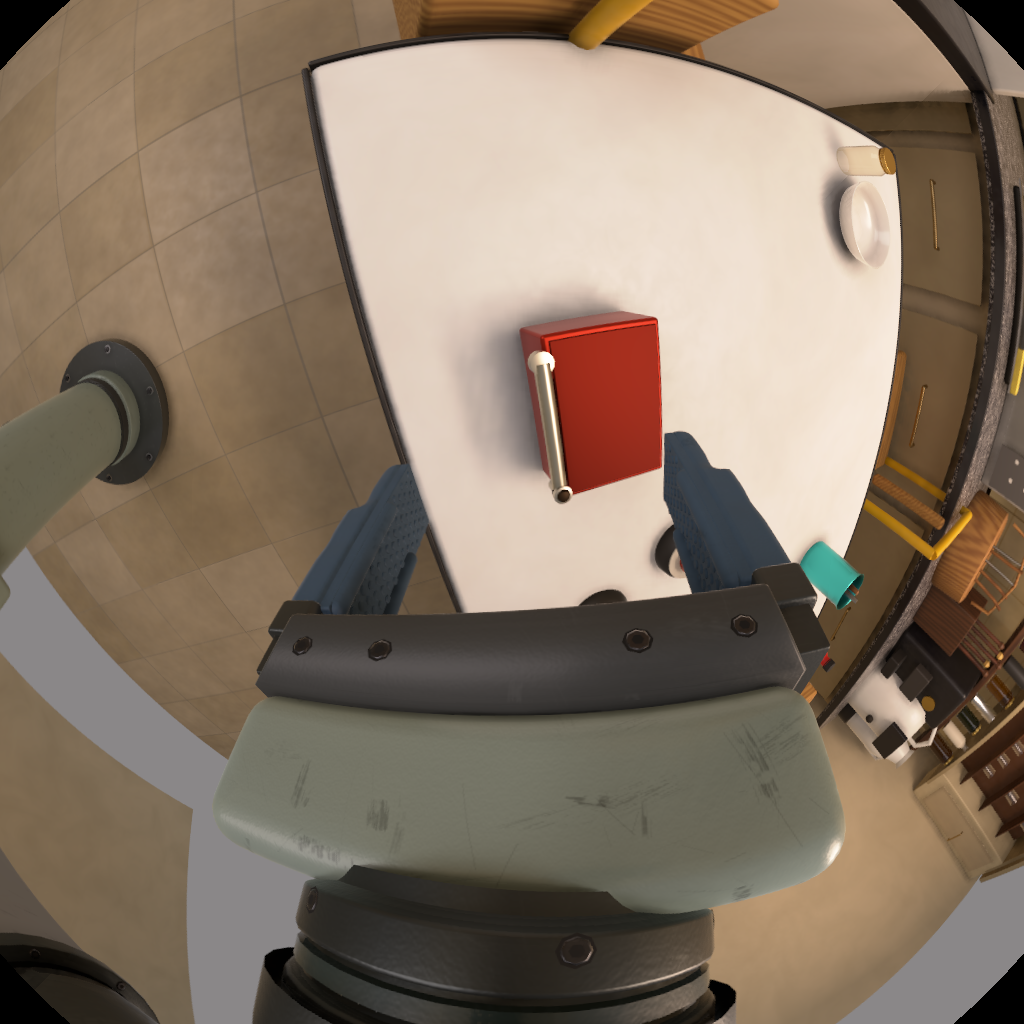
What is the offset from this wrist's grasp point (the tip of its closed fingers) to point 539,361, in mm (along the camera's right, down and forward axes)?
(14, -119, 186)

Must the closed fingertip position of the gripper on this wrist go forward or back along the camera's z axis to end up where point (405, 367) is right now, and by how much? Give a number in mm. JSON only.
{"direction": "forward", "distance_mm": 246}

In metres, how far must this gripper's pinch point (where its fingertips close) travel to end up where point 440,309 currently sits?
0.308

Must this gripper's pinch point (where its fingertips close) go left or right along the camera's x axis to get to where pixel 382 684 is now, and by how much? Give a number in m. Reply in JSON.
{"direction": "left", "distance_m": 0.031}

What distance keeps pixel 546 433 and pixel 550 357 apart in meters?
0.073

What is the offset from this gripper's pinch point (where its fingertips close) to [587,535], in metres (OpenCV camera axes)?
(0.100, 0.047, 0.431)

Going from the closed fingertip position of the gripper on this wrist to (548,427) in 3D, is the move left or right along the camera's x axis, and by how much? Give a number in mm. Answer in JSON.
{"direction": "right", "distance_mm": 24}

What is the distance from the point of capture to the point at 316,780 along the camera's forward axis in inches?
1.76

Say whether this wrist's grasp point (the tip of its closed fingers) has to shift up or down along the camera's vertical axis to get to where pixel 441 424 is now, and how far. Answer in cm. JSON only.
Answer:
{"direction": "up", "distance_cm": 8.5}

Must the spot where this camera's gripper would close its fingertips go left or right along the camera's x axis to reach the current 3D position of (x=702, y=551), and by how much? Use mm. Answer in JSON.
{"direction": "right", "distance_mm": 43}

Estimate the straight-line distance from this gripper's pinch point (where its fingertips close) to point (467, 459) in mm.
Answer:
330

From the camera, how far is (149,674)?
53.07 inches

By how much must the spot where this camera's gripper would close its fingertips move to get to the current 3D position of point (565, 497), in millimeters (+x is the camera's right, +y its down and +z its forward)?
(44, -2, 256)

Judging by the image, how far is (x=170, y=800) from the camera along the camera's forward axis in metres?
1.961

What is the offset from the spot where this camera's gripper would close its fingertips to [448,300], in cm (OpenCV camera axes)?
(-7.5, -20.3, 22.2)

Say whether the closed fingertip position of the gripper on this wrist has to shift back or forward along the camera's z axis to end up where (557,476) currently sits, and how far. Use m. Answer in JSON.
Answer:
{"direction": "forward", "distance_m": 0.249}

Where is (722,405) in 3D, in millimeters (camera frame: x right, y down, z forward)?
(309, -156, 530)

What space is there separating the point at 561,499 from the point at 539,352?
0.149m

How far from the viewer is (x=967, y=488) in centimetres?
78.5
